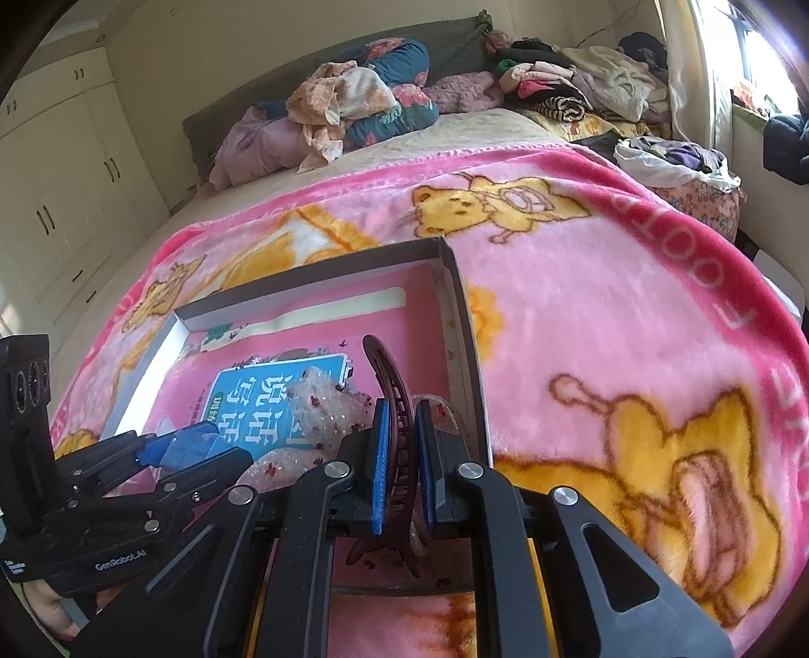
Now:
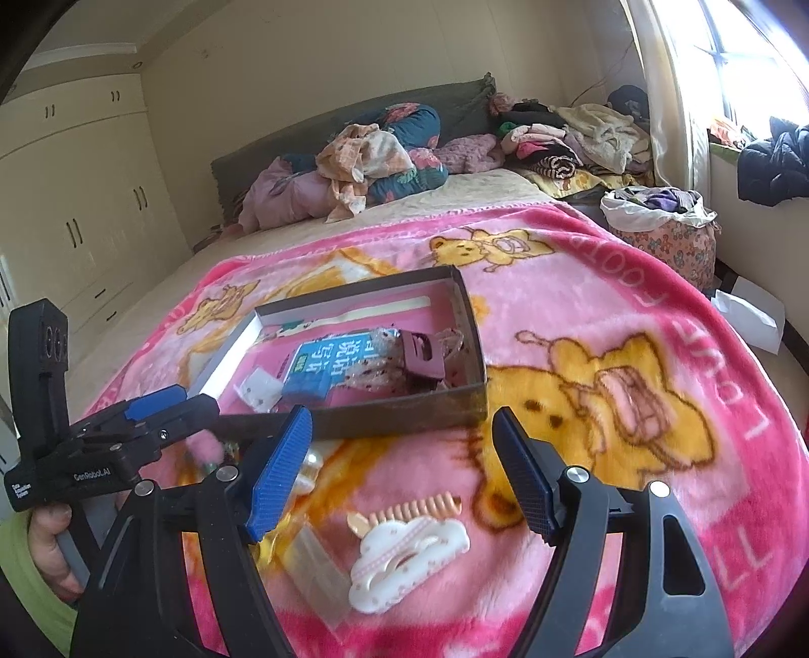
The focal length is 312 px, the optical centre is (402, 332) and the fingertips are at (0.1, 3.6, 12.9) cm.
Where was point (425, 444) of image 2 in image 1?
[378, 615]
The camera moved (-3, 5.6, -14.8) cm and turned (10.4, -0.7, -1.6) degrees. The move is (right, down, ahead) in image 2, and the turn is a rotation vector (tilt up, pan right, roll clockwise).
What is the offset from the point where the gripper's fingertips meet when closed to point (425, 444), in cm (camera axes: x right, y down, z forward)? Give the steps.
In image 1: (378, 615)
Lens distortion: too large to triangulate
Estimated depth ≈ 22.0 cm
Right of the camera ≈ 1.7 cm
Down from the camera ≈ 8.3 cm
From the fingertips = (right, down, depth) - fingertips = (1.7, 8.3, 22.0) - (0.1, 3.6, 12.9) = (1.6, 4.7, 9.1) cm
Would closing now pinch that exact spot? no
